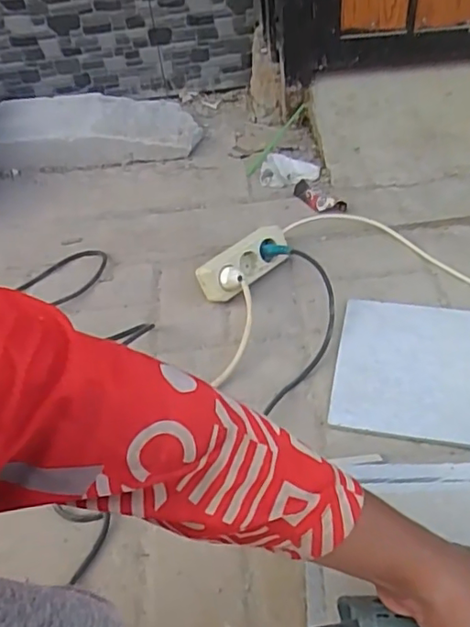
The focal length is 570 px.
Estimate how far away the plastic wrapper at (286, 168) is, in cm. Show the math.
Edges: (260, 168), (320, 175)
Physical span ~ 11.8 cm
Span in the image = sqrt((320 - 260)**2 + (175 - 168)**2) = 60 px
Distance from the camera = focal length * physical span / span in the image = 570 * 11.8 / 60 = 112.1 cm
